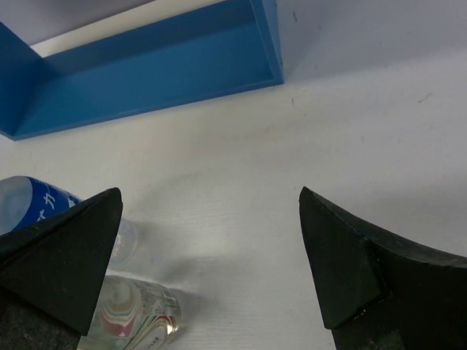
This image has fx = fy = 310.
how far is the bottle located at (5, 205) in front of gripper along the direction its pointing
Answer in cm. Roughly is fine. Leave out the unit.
5
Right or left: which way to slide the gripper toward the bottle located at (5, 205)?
left
